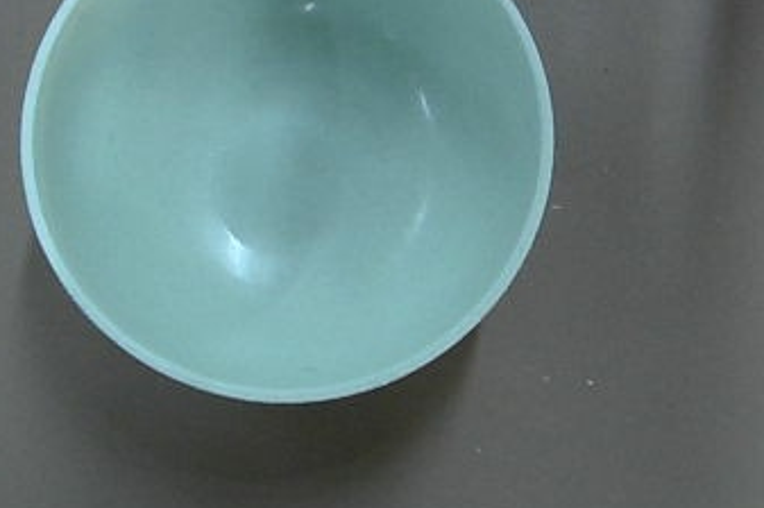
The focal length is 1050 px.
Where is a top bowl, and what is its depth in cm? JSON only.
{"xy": [286, 107], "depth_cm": 32.0}
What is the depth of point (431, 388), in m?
0.309
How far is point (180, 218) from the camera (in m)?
0.309
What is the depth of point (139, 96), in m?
0.305
